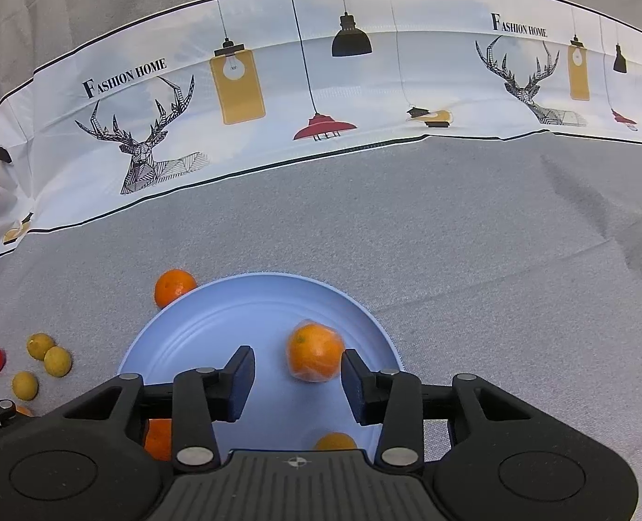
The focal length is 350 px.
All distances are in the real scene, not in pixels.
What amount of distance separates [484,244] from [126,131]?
0.497m

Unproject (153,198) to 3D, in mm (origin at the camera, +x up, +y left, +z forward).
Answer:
(75, 197, 373)

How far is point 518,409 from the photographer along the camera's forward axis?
2.77 inches

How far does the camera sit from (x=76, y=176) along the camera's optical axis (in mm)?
425

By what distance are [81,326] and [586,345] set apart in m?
0.444

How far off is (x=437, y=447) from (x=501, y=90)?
0.548 meters

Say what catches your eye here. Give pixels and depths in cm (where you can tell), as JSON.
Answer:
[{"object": "blue plate", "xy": [255, 307], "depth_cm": 25.5}, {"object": "orange", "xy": [314, 352], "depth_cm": 20.2}, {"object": "small yellow-orange fruit", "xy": [335, 441], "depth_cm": 17.6}, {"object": "white cloth band", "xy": [302, 103]}, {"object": "grey-clothed counter", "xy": [464, 242], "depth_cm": 29.1}]

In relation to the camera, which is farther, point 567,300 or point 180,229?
point 180,229

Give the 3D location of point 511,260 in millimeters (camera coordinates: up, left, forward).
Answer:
(2, -169, 274)

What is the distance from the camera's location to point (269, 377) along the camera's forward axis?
0.225m

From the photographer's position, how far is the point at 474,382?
85mm

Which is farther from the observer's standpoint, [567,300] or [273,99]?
[273,99]

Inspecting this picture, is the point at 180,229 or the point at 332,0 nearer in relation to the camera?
the point at 180,229

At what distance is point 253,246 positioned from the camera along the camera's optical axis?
30.9 cm

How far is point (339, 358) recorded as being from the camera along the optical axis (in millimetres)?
204

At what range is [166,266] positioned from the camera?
30.4 centimetres

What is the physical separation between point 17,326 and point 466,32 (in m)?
0.712

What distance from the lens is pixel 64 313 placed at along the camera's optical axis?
0.900 feet
